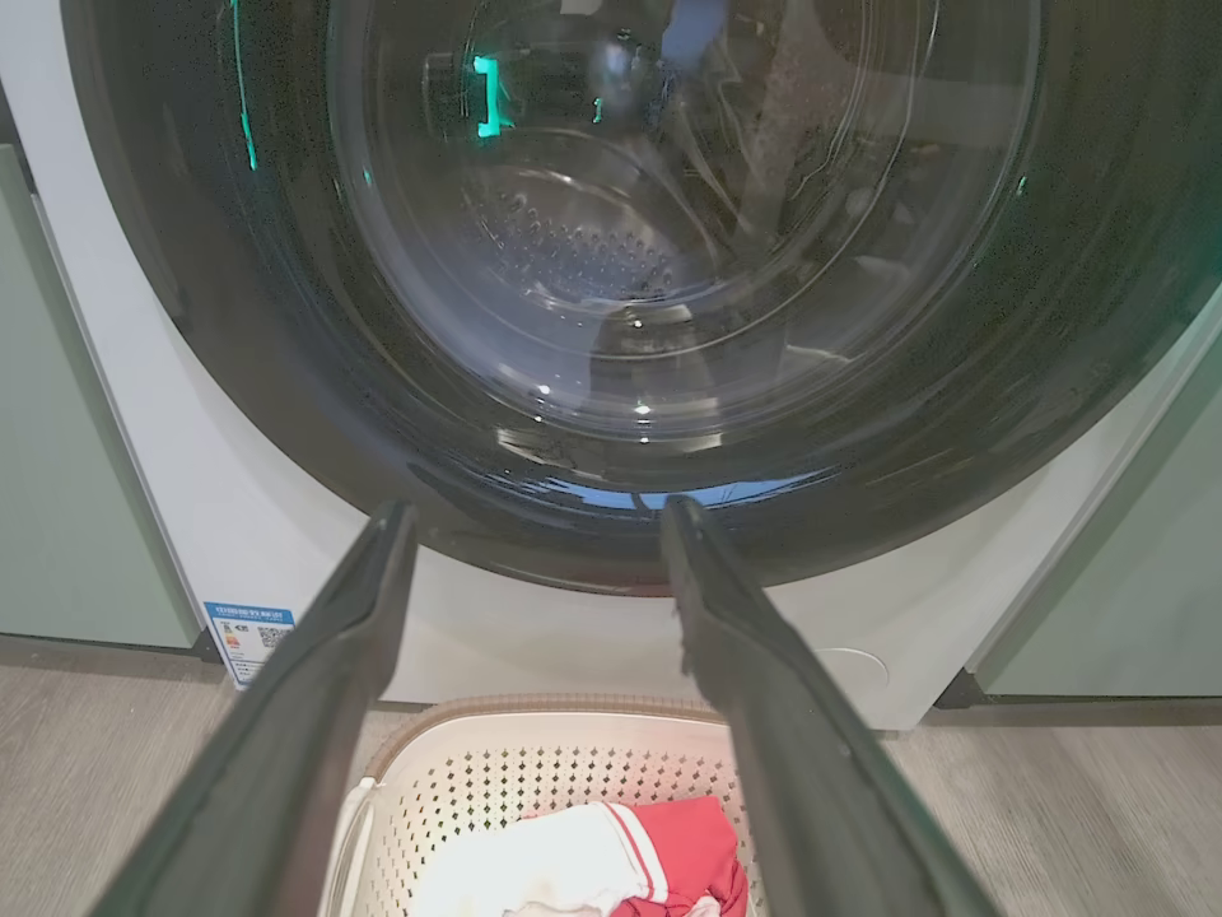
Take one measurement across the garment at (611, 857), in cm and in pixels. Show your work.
Real span ≈ 21.6 cm
Opposite edges: (434, 857), (735, 857)
Span in pixels = 735 - 434 = 301 px
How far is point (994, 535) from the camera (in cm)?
40.3
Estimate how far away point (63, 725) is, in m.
0.554
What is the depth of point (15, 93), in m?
0.268
